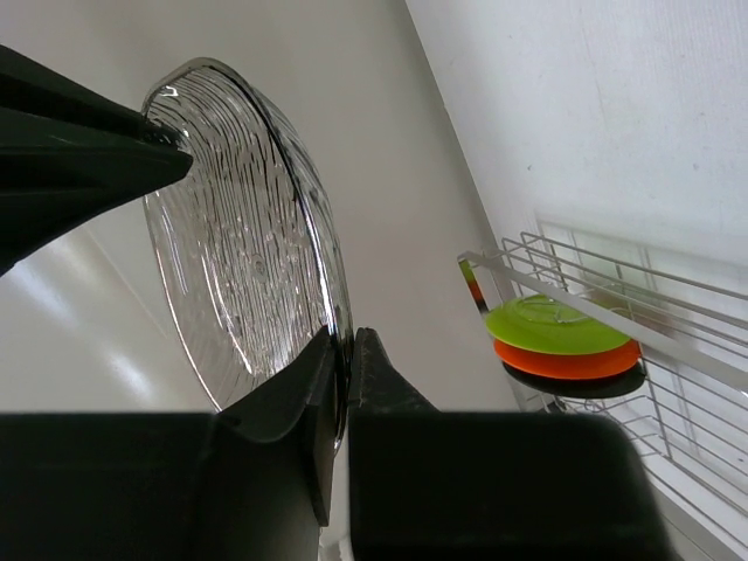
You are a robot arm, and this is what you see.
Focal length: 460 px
If only the left half of the picture were kept, would the black plate at column 614, row 386 be cropped out?
Answer:
Yes.
Would a small pan to the left move the orange plate at column 601, row 365 closer to the edge of the picture?
Answer:
Yes.
